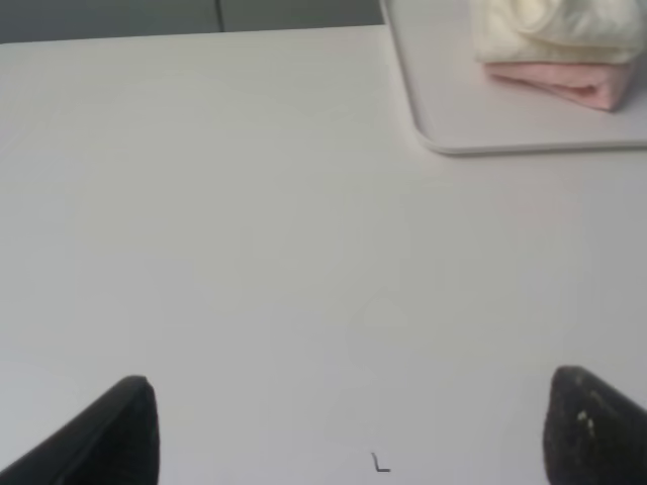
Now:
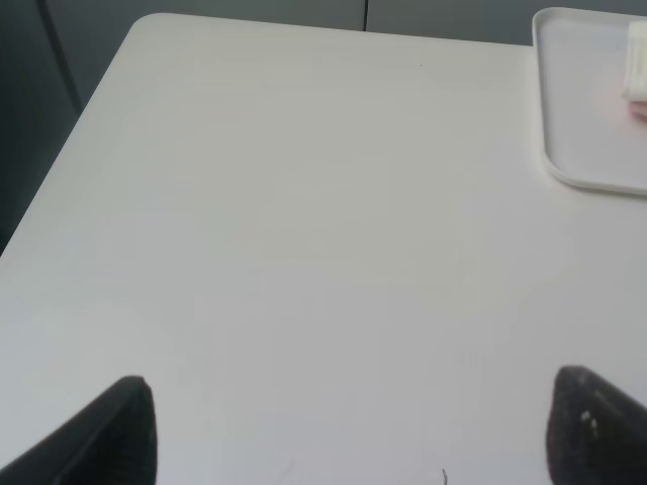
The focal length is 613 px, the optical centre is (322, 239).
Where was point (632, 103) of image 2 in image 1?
[487, 65]
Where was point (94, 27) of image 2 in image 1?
out of view
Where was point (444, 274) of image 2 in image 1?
[342, 263]
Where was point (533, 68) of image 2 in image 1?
[390, 46]
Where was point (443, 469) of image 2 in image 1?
[372, 452]
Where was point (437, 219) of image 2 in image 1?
[326, 211]
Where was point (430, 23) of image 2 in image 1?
[285, 17]
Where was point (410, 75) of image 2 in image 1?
[274, 71]
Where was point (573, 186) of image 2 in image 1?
[447, 154]
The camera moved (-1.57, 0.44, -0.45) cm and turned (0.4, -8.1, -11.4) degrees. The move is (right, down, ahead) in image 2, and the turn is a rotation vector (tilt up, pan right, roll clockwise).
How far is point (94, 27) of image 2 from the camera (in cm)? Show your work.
In image 1: out of view, so can't triangulate
Estimated depth ≈ 81.1 cm
